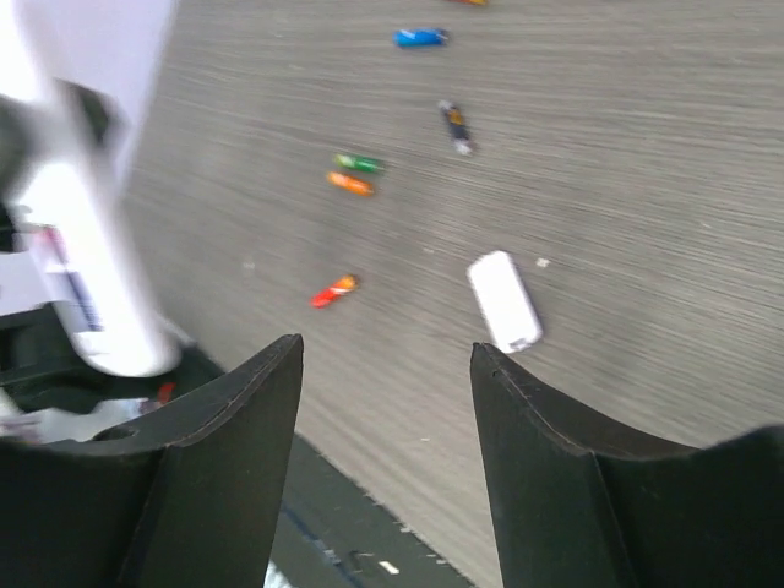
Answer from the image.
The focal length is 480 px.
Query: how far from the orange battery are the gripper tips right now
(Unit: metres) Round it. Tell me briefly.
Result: 0.24 meters away.
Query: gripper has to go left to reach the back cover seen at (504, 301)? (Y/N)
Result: N.
